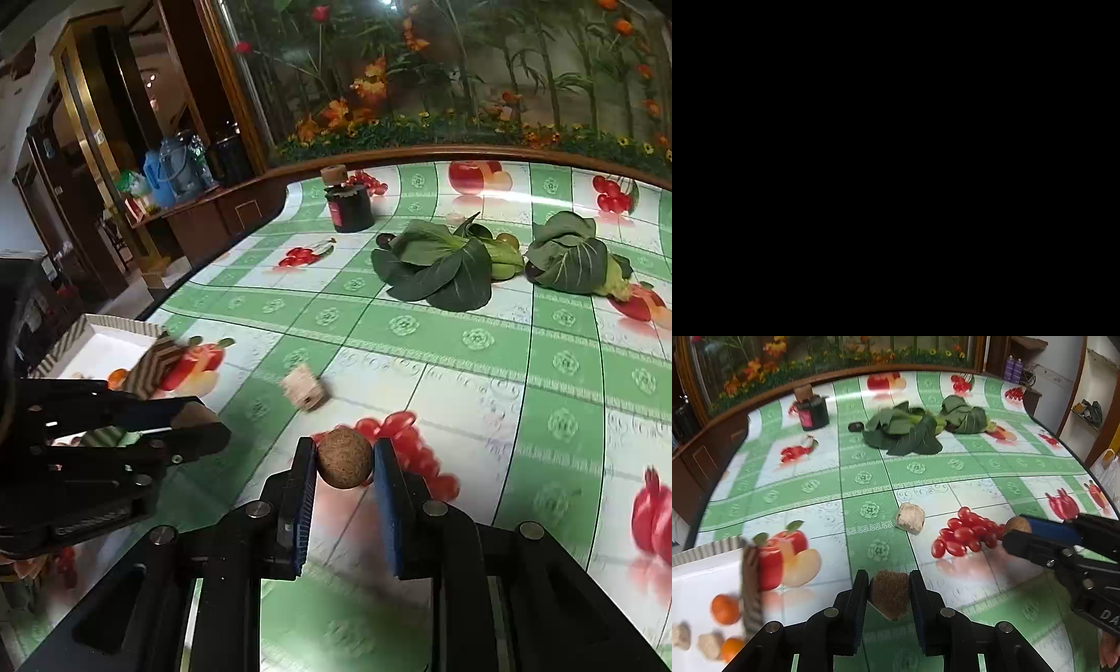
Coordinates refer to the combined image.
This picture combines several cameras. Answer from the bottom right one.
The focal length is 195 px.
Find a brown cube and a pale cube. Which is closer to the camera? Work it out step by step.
Brown cube: pixel (890, 595), depth: about 10.7 cm
Pale cube: pixel (910, 522), depth: about 17.1 cm
Depths: 10.7 < 17.1
Closer: brown cube
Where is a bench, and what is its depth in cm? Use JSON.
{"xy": [921, 487], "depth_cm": 22.2}
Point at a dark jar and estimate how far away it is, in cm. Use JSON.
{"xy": [813, 413], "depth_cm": 29.2}
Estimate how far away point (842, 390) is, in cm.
35.6
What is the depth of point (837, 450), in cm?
27.4
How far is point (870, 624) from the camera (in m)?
0.142
